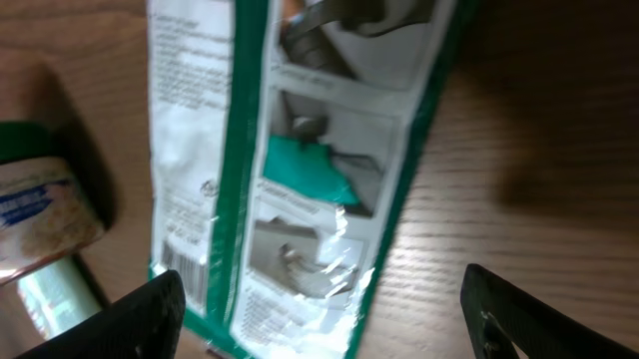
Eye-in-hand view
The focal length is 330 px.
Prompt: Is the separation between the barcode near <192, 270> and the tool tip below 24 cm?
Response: Yes.

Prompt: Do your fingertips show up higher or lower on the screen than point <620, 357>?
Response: In the image, the fingertips appear higher than point <620, 357>.

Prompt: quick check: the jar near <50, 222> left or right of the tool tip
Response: Left, I think.

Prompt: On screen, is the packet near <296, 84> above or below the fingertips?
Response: The packet near <296, 84> appears above the fingertips in the picture.

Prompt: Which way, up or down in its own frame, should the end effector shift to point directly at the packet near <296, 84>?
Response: In gripper coordinates, the vertical direction toward the packet near <296, 84> is up.

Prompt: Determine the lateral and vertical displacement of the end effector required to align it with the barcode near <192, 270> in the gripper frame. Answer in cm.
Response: It's 7.0 cm to the left and 5.1 cm down in the gripper's frame.

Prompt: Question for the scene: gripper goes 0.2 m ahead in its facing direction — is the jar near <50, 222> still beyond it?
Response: No.

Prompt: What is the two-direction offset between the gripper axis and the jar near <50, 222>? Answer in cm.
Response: To center the jar near <50, 222> on the tool axis, the gripper moves 15.3 cm to the left and 2.9 cm down.

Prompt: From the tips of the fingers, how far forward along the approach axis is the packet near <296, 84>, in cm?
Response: 5.9 cm ahead.

